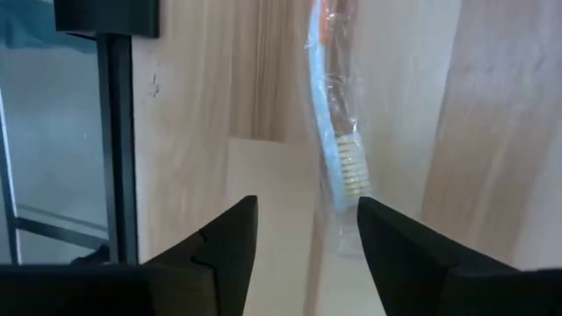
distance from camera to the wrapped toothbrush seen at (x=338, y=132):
12 cm
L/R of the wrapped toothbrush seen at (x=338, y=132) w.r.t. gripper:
Right
